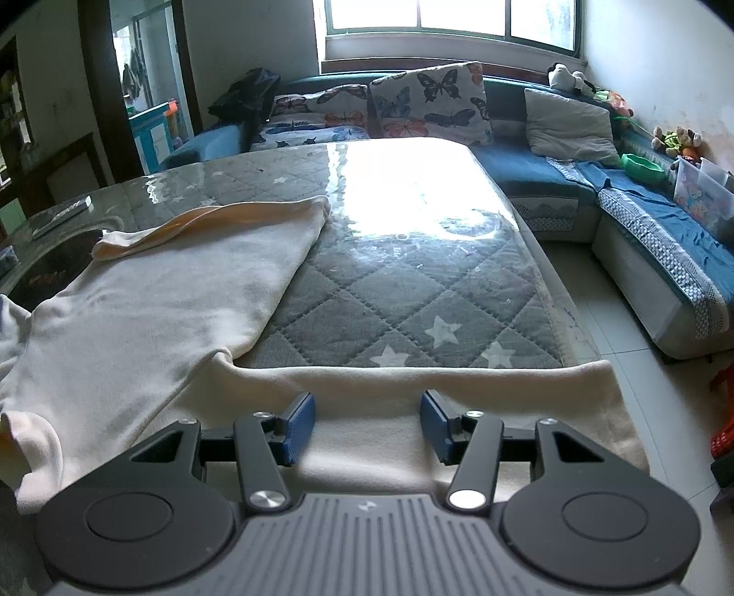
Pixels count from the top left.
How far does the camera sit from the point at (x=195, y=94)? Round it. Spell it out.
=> Sixty inches.
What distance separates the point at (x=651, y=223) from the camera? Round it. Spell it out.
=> Thirty-eight inches.
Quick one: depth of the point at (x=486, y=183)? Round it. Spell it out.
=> Fifteen inches.
